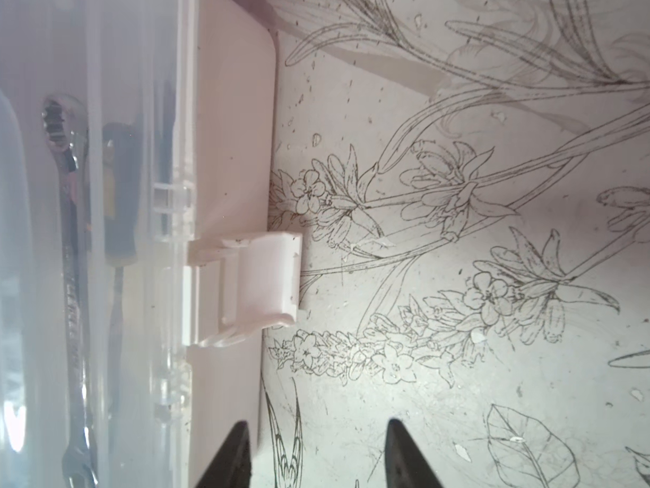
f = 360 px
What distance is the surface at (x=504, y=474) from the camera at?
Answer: 17.2 cm
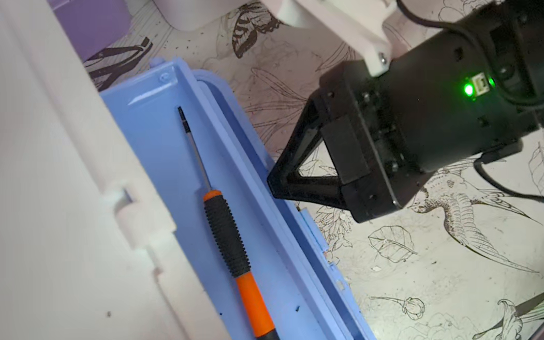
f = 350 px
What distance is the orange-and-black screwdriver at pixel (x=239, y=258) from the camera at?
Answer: 26.4 cm
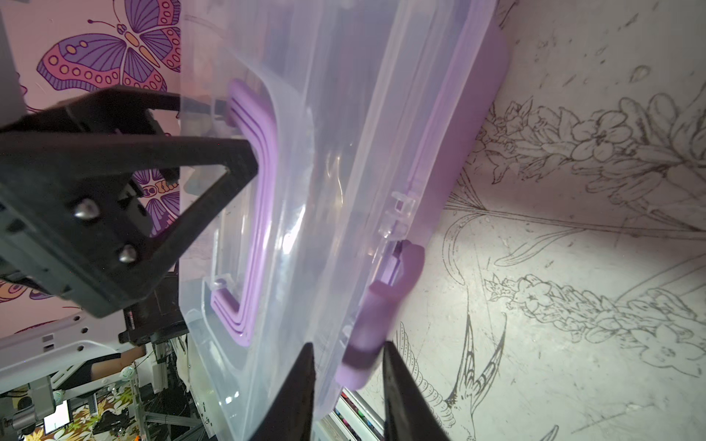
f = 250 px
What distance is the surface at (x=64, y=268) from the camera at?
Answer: 9.0 cm
